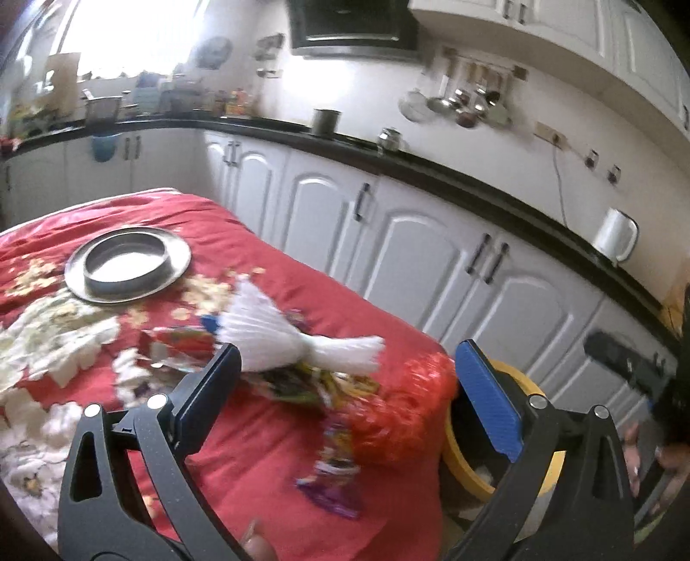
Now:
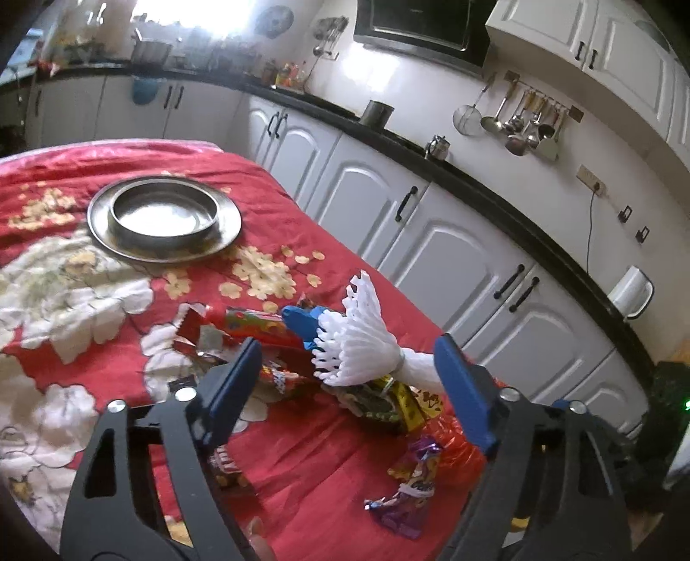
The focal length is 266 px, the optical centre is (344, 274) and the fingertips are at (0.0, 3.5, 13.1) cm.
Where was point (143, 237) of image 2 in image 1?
[110, 284]
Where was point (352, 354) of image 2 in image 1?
[241, 344]
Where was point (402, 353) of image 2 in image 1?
[309, 340]
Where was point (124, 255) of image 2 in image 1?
[96, 301]
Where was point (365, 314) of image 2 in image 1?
[251, 310]
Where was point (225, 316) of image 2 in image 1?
[170, 333]
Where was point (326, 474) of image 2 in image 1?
[259, 455]
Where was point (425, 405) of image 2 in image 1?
[352, 388]
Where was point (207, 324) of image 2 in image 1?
[155, 341]
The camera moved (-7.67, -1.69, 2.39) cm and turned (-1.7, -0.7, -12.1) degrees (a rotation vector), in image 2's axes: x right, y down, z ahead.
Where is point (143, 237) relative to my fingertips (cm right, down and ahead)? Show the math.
In image 1: (110, 284)
Lens distortion: too large to triangulate
Depth by eye ~ 19.5 cm
Right of the camera ~ -18.9 cm
Down from the camera ~ -3.4 cm
Offset = (right, down, depth) - fingertips = (-18.9, -3.4, 19.5) - (0.0, 3.5, 13.1) = (-18.9, -6.9, 6.4) cm
Between the fingers? no
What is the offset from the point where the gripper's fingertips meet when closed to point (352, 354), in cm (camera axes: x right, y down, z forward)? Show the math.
In image 1: (241, 344)
Lens distortion: too large to triangulate
Depth by eye ~ 13.3 cm
Right of the camera = (x - centre x) * depth / focal length = (352 - 344) * 13.3 / 266 = 0.4 cm
Down from the camera = (y - centre y) * depth / focal length = (354 - 274) * 13.3 / 266 = 4.0 cm
Offset = (right, down, depth) - fingertips = (0.4, 4.0, 13.3) - (0.0, 3.5, 13.1) = (0.4, 0.5, 0.2) cm
Between the fingers? yes
